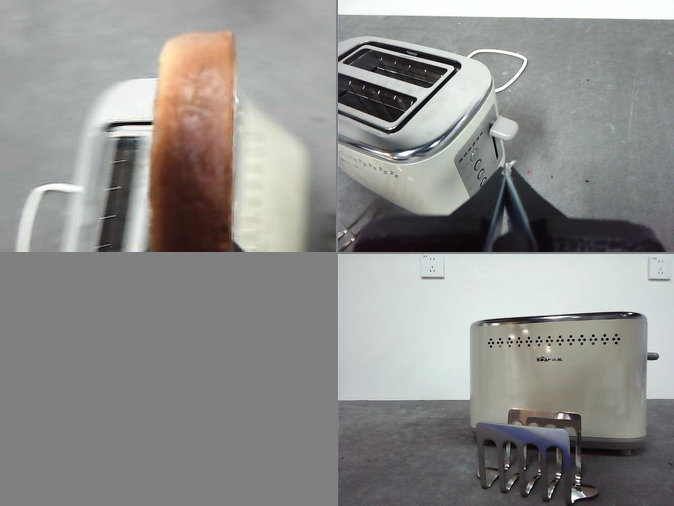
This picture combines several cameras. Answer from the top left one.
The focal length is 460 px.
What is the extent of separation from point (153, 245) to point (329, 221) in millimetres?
405

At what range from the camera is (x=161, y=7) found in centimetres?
66.3

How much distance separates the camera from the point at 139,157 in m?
0.43

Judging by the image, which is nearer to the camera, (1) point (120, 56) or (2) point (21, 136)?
(1) point (120, 56)

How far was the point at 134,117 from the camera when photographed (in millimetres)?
395

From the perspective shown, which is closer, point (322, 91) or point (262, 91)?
point (322, 91)

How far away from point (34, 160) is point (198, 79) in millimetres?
666

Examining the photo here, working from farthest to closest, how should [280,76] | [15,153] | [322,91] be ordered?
[15,153] > [280,76] > [322,91]

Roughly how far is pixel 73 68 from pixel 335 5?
0.40 meters

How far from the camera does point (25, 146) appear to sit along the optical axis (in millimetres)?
742

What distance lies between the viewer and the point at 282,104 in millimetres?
517

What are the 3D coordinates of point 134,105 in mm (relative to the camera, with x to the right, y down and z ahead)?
(-29, -18, 399)

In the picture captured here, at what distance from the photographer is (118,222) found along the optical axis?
1.351ft

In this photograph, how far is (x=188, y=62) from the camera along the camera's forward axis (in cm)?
9.4

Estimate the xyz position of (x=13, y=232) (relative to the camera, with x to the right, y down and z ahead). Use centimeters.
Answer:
(-23.3, 16.1, 70.2)

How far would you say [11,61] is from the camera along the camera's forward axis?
0.82 meters

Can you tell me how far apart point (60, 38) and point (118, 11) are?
0.12 meters

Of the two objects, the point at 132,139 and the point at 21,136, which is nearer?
the point at 132,139

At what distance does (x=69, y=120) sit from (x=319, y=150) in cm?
38.3

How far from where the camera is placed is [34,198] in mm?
696

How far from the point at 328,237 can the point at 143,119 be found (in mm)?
224

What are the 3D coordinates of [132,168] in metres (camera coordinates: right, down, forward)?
(-0.033, 0.039, 0.428)

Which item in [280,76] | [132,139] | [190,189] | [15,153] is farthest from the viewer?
[15,153]
